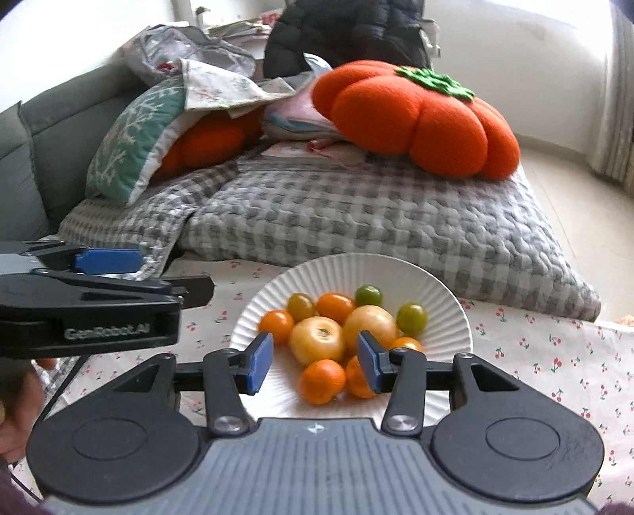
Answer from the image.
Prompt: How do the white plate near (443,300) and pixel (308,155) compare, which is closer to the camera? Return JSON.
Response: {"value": "white plate near (443,300)"}

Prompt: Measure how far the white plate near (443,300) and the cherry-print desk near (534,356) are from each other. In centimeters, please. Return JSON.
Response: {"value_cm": 12.5}

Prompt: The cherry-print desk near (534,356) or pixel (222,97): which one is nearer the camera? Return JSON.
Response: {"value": "cherry-print desk near (534,356)"}

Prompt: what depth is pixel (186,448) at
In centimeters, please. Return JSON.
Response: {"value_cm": 4.6}

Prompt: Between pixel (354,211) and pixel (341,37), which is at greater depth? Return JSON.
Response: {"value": "pixel (341,37)"}

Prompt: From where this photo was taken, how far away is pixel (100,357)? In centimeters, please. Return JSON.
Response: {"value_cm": 30.4}

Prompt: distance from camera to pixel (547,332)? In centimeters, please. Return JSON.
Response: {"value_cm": 24.2}

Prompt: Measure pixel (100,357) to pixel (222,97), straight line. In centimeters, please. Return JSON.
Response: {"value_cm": 49.9}

